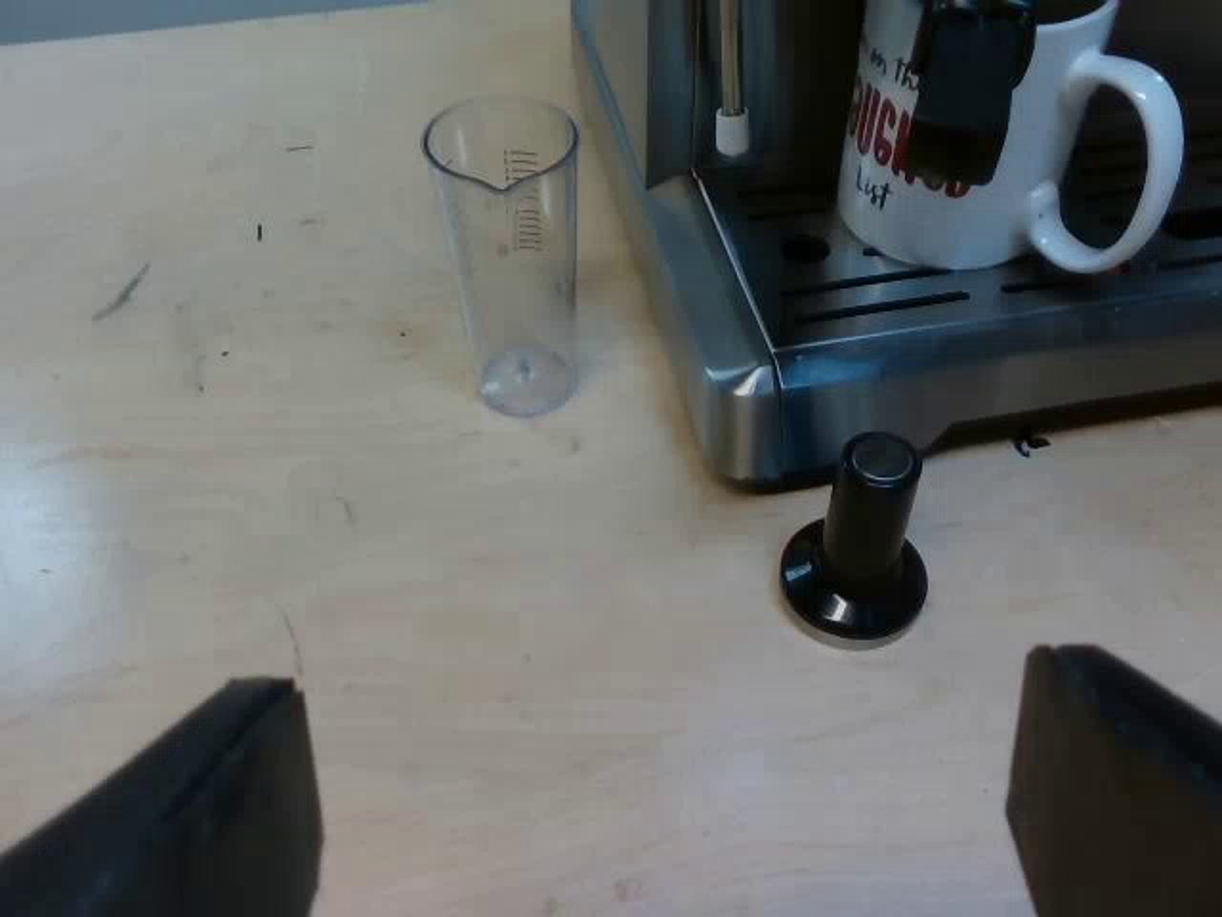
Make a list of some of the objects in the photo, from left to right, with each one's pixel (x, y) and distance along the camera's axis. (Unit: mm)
- clear plastic measuring cup: [505, 169], 407 mm
- silver espresso machine: [716, 127], 429 mm
- black coffee tamper: [852, 575], 373 mm
- white mug: [894, 211], 412 mm

